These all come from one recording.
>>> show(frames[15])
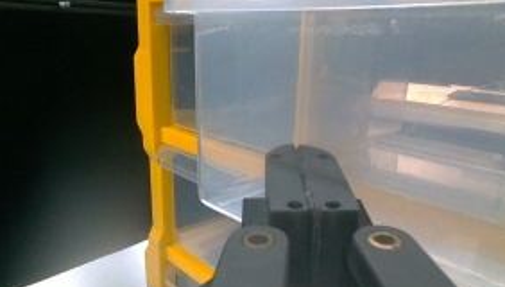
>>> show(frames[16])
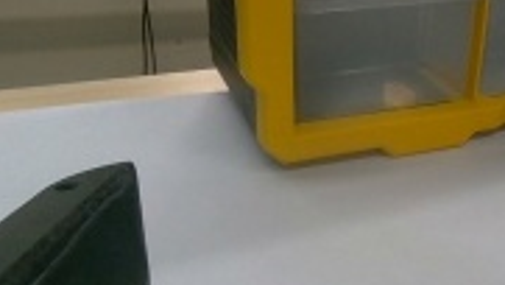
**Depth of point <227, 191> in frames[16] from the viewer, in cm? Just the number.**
33.5

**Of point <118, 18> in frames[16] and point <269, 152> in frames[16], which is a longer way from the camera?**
point <118, 18> in frames[16]

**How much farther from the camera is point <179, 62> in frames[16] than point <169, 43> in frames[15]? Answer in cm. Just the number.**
135.1

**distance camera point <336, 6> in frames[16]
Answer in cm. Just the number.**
30.9

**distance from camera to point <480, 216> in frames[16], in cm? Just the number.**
30.1

